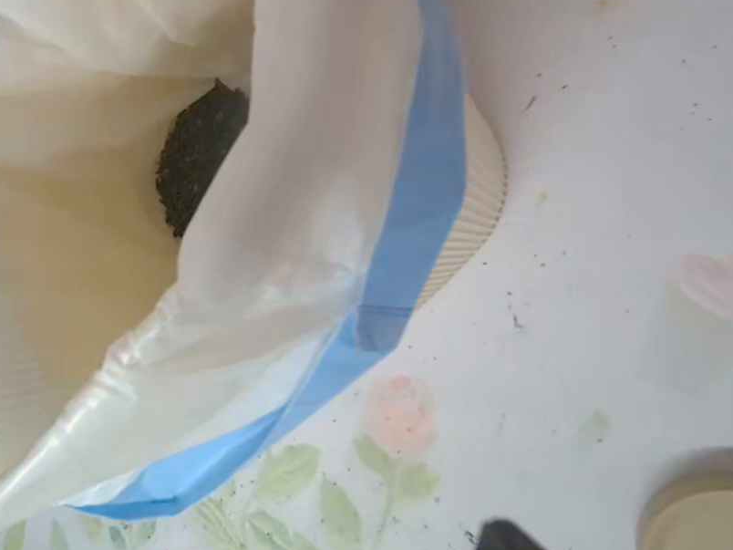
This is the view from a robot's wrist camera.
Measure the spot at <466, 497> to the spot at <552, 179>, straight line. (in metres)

0.177

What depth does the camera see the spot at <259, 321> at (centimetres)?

14.1

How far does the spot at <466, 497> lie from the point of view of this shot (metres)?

0.408

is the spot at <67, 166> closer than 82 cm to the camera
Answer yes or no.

Yes.

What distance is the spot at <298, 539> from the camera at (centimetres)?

44.4

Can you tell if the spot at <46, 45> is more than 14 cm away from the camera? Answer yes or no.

Yes.

